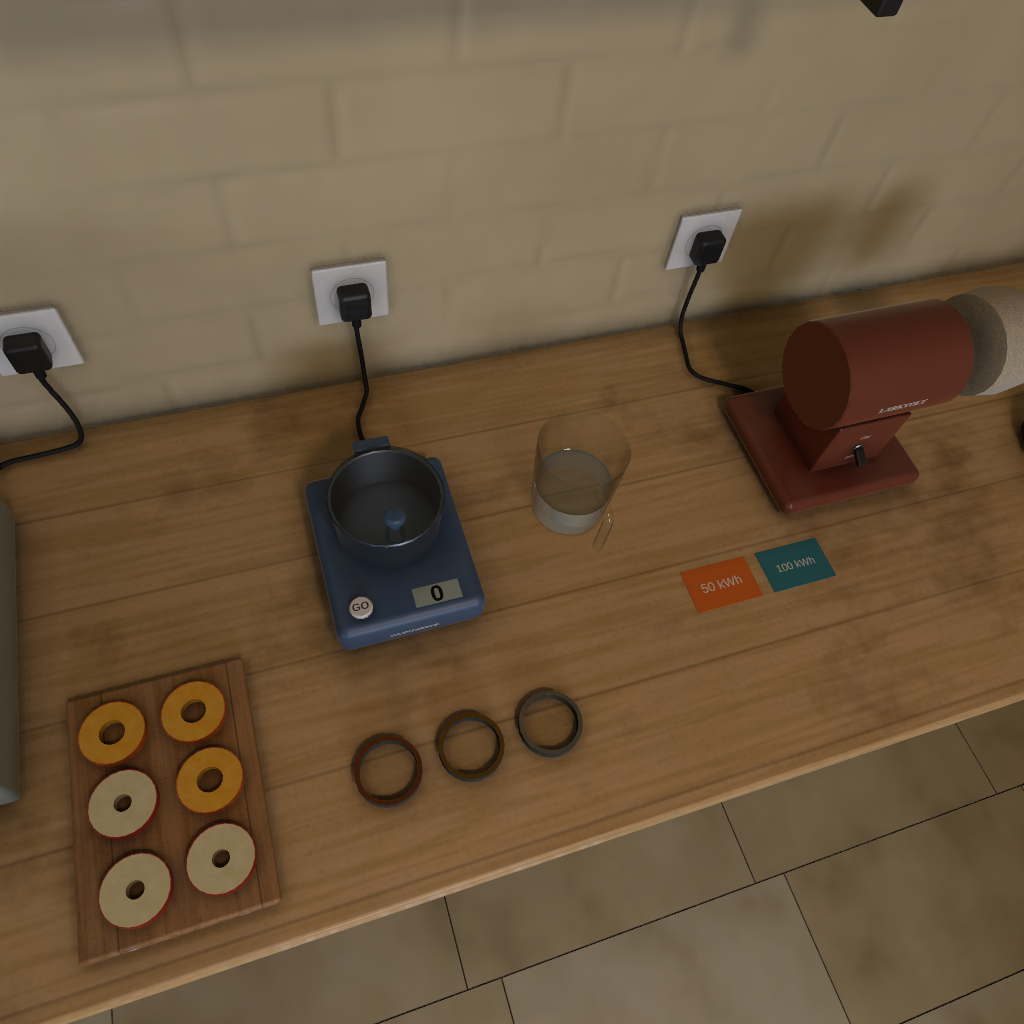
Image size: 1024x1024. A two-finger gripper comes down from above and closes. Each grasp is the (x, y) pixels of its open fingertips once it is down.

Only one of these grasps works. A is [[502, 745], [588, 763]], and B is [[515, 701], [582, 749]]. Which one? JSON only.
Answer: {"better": "B", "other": "slips"}

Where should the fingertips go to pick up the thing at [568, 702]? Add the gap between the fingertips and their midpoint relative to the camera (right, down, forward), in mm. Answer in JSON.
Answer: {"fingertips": [[510, 704], [588, 745]], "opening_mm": 90, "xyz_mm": [39, 221, 831]}

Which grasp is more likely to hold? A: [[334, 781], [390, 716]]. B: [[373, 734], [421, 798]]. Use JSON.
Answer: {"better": "B", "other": "slips"}

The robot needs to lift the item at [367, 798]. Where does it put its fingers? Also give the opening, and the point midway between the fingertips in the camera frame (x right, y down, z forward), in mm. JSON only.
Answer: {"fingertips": [[358, 803], [415, 738]], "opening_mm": 82, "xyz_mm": [-123, 256, 792]}

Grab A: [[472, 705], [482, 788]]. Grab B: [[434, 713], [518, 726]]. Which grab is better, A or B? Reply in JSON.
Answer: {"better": "A", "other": "slips"}

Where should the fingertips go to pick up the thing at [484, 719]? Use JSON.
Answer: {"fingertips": [[428, 738], [513, 755]]}

